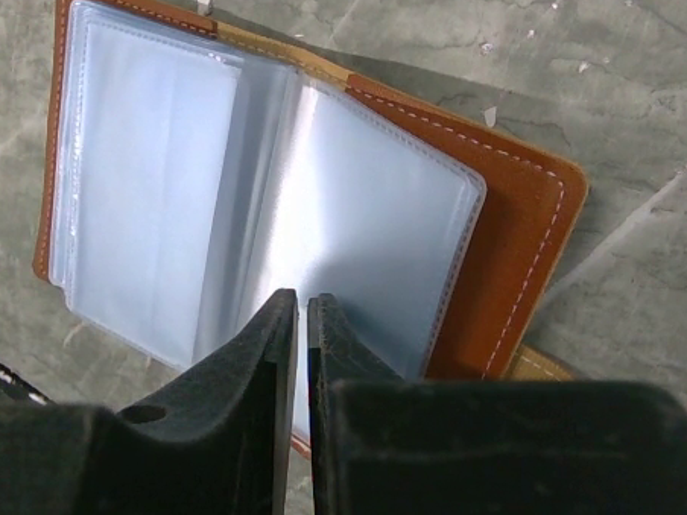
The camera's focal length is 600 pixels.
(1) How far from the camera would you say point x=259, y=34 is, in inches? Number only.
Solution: 6.0
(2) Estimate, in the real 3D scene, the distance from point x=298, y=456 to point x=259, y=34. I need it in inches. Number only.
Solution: 5.1
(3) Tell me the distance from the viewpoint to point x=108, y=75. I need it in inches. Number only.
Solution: 6.1
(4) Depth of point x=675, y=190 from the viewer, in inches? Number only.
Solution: 4.7
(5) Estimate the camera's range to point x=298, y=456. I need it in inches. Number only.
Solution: 1.8
